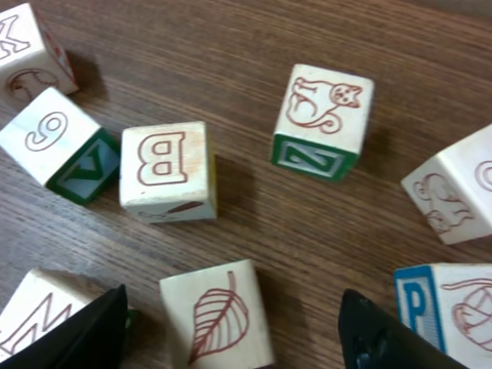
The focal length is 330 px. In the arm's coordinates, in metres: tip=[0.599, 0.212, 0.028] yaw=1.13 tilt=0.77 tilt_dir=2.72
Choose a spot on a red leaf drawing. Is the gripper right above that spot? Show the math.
Red leaf drawing: at (210, 306)
Where the gripper would land: (231, 305)
Error right in the picture: about -0.006 m
Error up in the picture: about -0.001 m
Picture right, in the arm's axes = (cos(yaw), sin(yaw)) = (cos(1.13), sin(1.13)) = (0.427, 0.904)
Picture up, in the arm's axes = (-sin(yaw), cos(yaw)) = (-0.904, 0.427)
Move = error right * picture right + error up * picture up = -0.006 * (0.427, 0.904) + (-0.001) * (-0.904, 0.427) = (-0.002, -0.006) m
Goal = tip + move = (0.599, 0.212) + (-0.002, -0.006) = (0.597, 0.206) m
Distance to move = sqrt((-0.002)^2 + (-0.006)^2) = 0.006 m
Lined up (within 0.02 m)? 0.006 < 0.02, so yes
